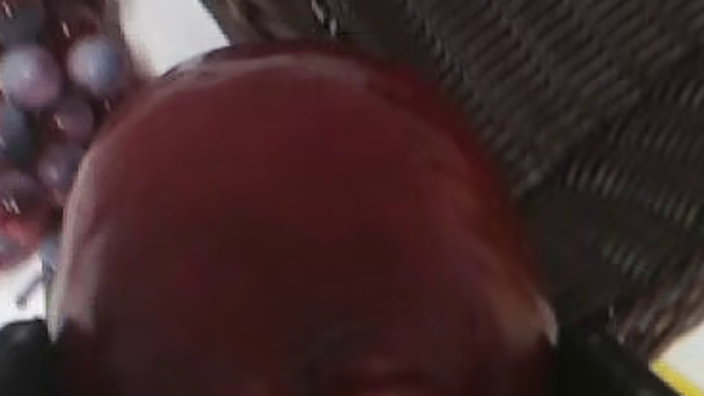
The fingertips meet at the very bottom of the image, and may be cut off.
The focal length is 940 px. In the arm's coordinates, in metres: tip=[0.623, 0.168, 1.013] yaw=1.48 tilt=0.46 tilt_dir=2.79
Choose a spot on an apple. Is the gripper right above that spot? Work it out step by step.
Apple: at (301, 345)
Going straight down, the gripper lands at: (299, 388)
Offset right in the image ≈ -0.004 m
Offset up in the image ≈ 0.010 m
Image right, in the arm's axes = (cos(yaw), sin(yaw)) = (cos(1.48), sin(1.48)) = (0.091, 0.996)
Image up, in the arm's axes = (-sin(yaw), cos(yaw)) = (-0.996, 0.091)
Move = offset right * image right + offset up * image up = -0.004 * (0.091, 0.996) + 0.010 * (-0.996, 0.091) = (-0.010, -0.003) m
Target = tip + move = (0.623, 0.168) + (-0.010, -0.003) = (0.613, 0.165) m
Length of the move = sqrt((-0.010)^2 + (-0.003)^2) = 0.010 m
Lined up (within 0.02 m)? 0.010 < 0.02, so yes
